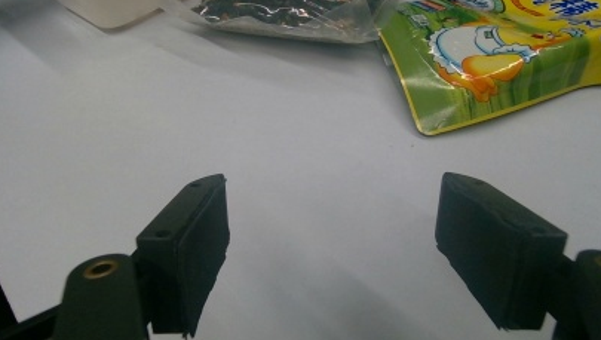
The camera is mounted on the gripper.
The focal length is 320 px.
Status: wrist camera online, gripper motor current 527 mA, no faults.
Prompt: Say which is more distant from the camera: the point at (580, 92) or the point at (137, 37). Tell me briefly.
Response: That's the point at (137, 37).

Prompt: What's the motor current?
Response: The gripper motor current is 527 mA.

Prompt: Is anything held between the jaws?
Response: No, there is nothing between the jaws.

Prompt: So how far away from us is the point at (543, 308) in this picture? Tell me briefly.
Response: Close to 6.7 cm.

Prompt: Give me the range from the camera to the yellow-green pouch near (502, 54). Tell me briefly.
Response: Depth: 17.5 cm.

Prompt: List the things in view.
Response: yellow-green pouch, clear plastic bag, white surface, dark gripper jaws

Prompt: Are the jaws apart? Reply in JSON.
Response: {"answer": "yes"}

